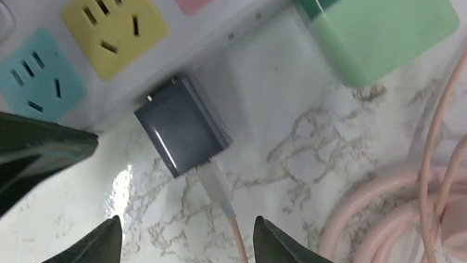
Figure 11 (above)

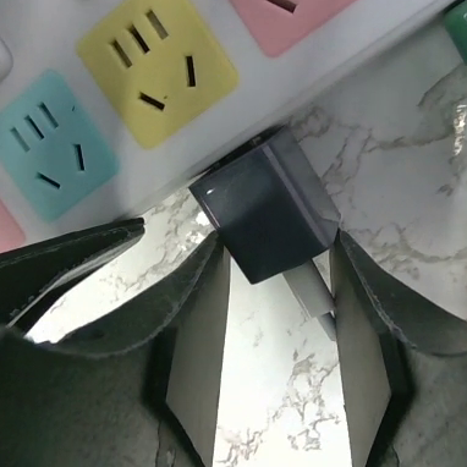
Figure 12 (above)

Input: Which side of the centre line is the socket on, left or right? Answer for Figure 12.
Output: left
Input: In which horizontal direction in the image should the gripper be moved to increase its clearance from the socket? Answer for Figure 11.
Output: right
